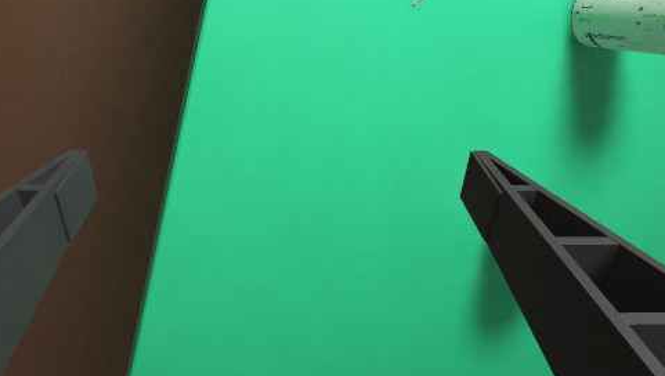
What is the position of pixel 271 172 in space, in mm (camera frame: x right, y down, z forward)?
(-54, -15, 402)

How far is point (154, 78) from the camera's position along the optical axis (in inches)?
37.76

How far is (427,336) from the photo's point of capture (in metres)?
0.550

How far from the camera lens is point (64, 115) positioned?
3.016 feet

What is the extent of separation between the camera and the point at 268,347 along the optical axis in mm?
472

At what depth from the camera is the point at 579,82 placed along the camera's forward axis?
49.4 centimetres

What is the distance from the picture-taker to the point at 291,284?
0.454 m

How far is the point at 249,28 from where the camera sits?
0.348 meters

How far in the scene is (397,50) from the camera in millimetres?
403

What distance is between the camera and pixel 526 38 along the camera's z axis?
449 mm
